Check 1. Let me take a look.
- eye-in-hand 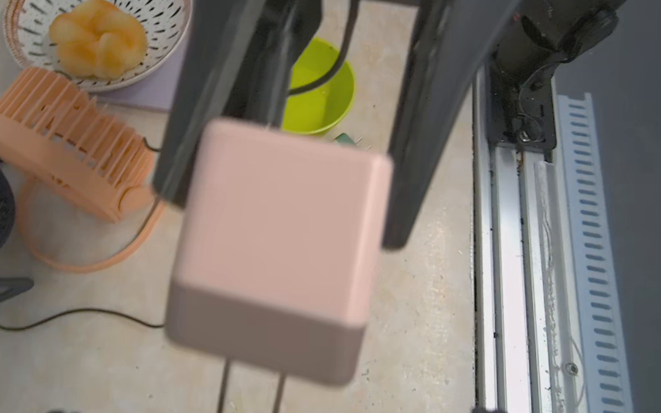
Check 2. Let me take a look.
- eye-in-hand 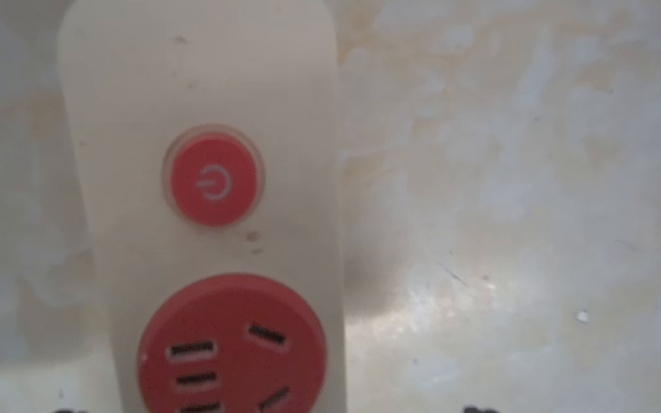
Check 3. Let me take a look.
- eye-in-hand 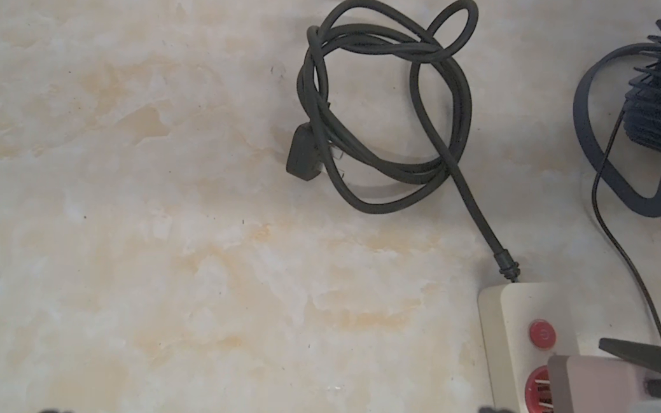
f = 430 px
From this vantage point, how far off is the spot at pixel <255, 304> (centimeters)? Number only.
29.0
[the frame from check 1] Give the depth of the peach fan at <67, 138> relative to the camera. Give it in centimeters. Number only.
27.8
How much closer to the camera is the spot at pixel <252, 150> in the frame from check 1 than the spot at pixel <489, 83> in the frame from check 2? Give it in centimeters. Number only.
3.2
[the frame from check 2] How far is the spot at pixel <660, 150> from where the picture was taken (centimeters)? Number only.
12.8
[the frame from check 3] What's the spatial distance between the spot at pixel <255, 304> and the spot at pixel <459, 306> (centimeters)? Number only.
14.1
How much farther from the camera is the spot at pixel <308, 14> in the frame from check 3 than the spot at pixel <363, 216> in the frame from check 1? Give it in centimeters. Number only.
27.8
